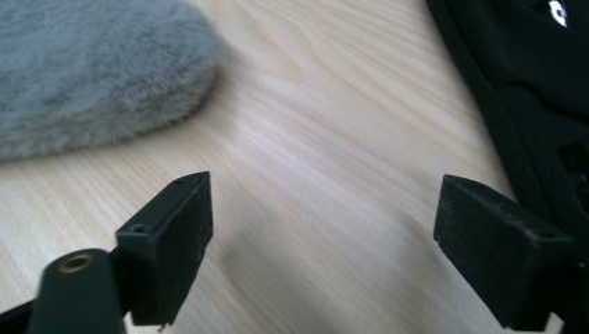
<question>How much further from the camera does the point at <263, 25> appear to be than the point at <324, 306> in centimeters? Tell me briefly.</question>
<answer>Around 6.4 centimeters, I think.</answer>
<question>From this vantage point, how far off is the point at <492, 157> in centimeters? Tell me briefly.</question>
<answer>Around 12.7 centimeters.</answer>
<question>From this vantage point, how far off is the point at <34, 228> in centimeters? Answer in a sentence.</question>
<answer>It's roughly 11.5 centimeters from the lens.</answer>
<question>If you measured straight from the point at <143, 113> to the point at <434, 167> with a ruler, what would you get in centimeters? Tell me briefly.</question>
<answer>Roughly 12.1 centimeters.</answer>
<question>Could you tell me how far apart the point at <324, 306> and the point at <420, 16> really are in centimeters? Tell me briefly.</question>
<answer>Around 15.9 centimeters, point to point.</answer>
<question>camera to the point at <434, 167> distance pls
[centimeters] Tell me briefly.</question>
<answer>Around 12.5 centimeters.</answer>
